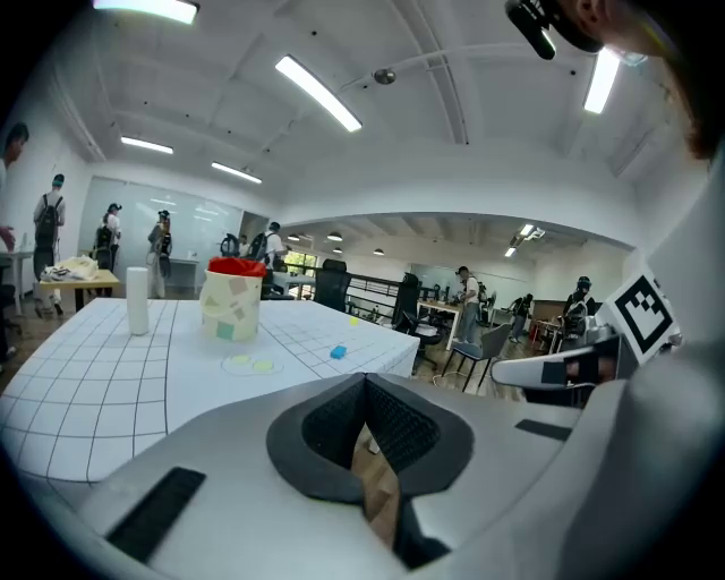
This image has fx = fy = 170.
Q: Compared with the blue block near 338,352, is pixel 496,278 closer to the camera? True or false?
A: false
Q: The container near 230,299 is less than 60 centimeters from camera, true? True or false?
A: true
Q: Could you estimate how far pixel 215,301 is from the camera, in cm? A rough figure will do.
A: approx. 38 centimeters
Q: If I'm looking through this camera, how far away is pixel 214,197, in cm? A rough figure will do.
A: approx. 335 centimeters
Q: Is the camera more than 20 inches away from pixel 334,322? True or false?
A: true
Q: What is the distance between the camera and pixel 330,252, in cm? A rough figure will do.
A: approx. 602 centimeters
